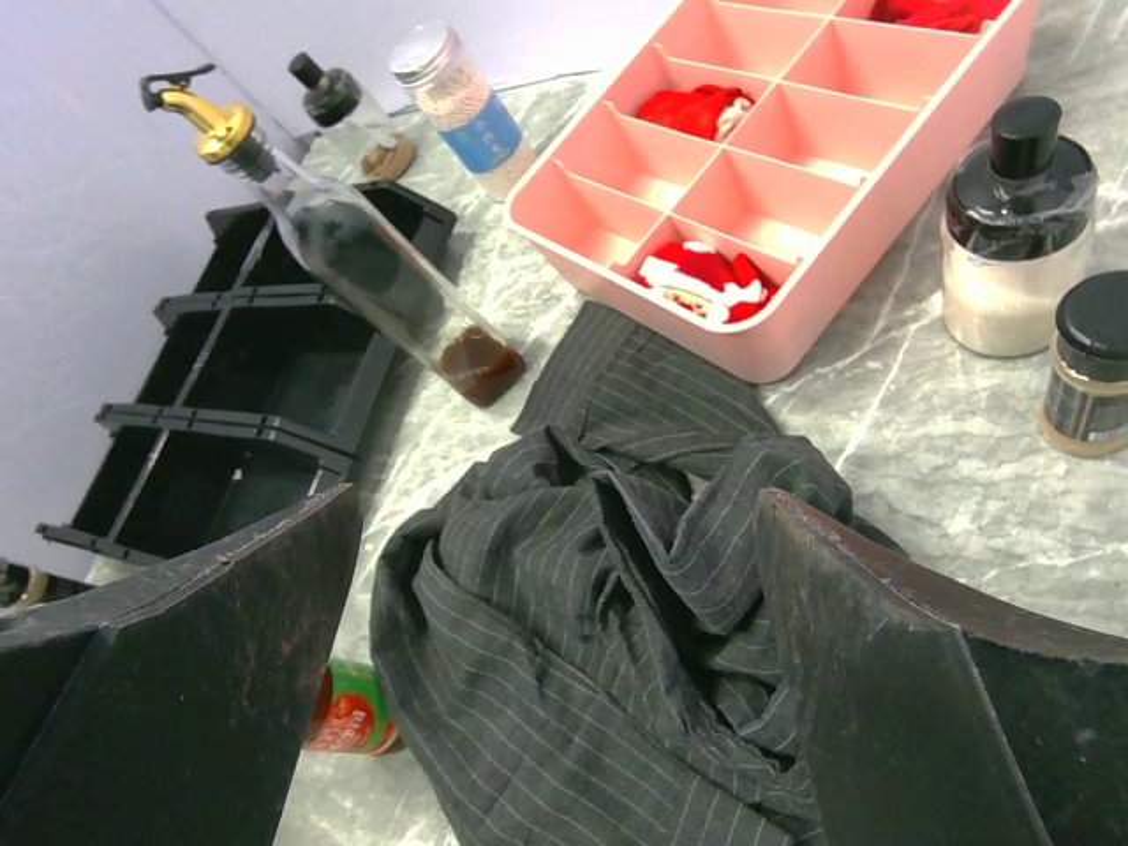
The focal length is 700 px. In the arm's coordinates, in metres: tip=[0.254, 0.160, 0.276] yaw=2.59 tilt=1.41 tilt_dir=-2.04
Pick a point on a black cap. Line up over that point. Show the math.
Black cap: at (1028, 122)
Going straight down, the gripper lands at: (813, 686)
Gap right in the image ~ 0.144 m
Gap up in the image ~ 0.191 m
Image right, in the arm's axes = (cos(yaw), sin(yaw)) = (cos(2.59), sin(2.59)) = (-0.852, 0.524)
Image up, in the arm's axes = (-sin(yaw), cos(yaw)) = (-0.524, -0.852)
Move = gap right * image right + gap up * image up = 0.144 * (-0.852, 0.524) + 0.191 * (-0.524, -0.852) = (-0.223, -0.087) m
Target = tip + move = (0.254, 0.160) + (-0.223, -0.087) = (0.031, 0.073) m
Distance to move = sqrt((-0.223)**2 + (-0.087)**2) = 0.239 m
Already lined up (within 0.02 m)? 0.239 >= 0.02, so no
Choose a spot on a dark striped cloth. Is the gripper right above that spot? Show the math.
Dark striped cloth: at (573, 644)
Going straight down, the gripper lands at: (813, 686)
Gap right in the image ~ -0.126 m
Gap up in the image ~ 0.028 m
Image right, in the arm's axes = (cos(yaw), sin(yaw)) = (cos(2.59), sin(2.59)) = (-0.852, 0.524)
Image up, in the arm's axes = (-sin(yaw), cos(yaw)) = (-0.524, -0.852)
Move = gap right * image right + gap up * image up = -0.126 * (-0.852, 0.524) + 0.028 * (-0.524, -0.852) = (0.093, -0.090) m
Target = tip + move = (0.254, 0.160) + (0.093, -0.090) = (0.347, 0.070) m
Distance to move = sqrt(0.093**2 + (-0.090)**2) = 0.129 m
Lined up (within 0.02 m)? 0.129 >= 0.02, so no
